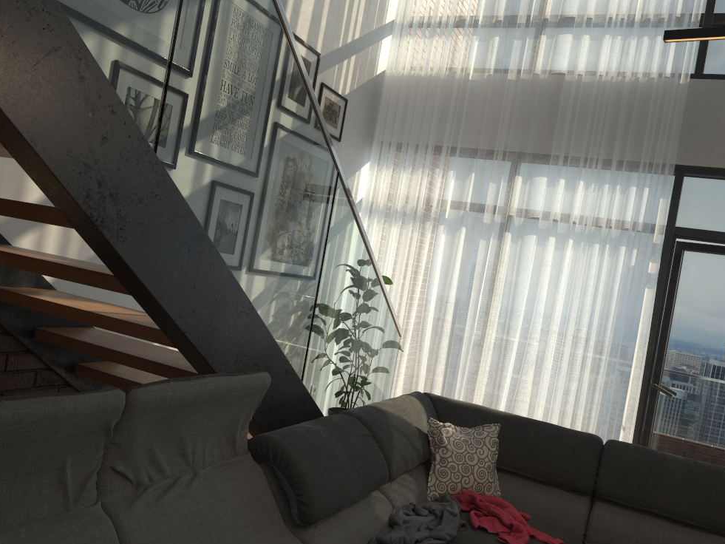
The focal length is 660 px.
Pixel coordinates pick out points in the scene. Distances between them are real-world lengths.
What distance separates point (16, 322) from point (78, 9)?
1.73 meters

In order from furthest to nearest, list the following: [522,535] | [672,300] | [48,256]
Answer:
[672,300], [522,535], [48,256]

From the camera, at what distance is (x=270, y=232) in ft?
7.76

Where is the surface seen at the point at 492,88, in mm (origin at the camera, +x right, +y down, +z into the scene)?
(999, -1410, 5032)

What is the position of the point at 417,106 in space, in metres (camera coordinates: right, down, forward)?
(0.44, -1.34, 5.29)

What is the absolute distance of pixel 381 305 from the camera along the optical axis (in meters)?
3.39

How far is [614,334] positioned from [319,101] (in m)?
2.65

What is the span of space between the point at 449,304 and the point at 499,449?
2.09 meters

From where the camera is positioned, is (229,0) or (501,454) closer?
(229,0)

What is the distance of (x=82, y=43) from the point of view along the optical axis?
58.5 inches

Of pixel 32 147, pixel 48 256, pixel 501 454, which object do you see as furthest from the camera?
pixel 501 454

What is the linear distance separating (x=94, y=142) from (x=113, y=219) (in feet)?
0.65

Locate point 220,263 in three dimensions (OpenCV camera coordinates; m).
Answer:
(-0.45, -0.03, 2.06)

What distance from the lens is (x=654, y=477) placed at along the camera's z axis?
296 centimetres

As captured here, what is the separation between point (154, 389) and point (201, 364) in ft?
1.50

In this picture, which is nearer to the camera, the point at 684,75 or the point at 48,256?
the point at 48,256

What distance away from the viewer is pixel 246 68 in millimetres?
2095

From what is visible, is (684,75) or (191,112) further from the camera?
(684,75)

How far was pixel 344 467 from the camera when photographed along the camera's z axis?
7.72ft

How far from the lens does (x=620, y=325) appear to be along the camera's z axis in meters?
4.66

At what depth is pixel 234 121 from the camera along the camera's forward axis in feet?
6.84

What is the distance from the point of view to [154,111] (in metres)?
1.77

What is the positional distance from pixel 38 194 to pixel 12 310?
50cm
